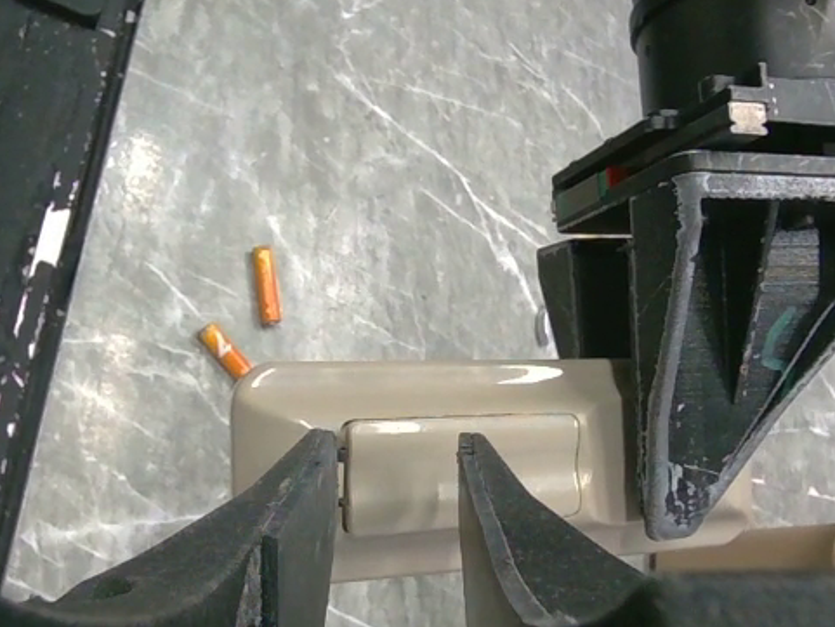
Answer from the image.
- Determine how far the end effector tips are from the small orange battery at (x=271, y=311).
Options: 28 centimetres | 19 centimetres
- 28 centimetres
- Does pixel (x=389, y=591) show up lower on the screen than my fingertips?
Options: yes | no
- yes
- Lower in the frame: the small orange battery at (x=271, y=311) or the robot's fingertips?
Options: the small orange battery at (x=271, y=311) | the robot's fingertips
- the robot's fingertips
